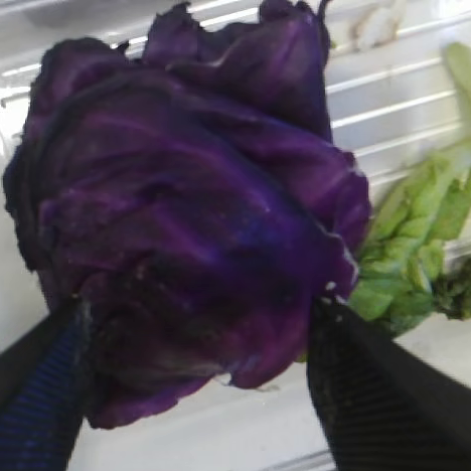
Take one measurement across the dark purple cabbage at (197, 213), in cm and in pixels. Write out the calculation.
Real size: about 10.8 cm
Endpoints: (148, 35), (247, 388)
Size in pixels = sqrt((247 - 148)^2 + (388 - 35)^2) = 367 px
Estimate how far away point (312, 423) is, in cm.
18.4
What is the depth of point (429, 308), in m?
0.17
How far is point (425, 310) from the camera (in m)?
0.17
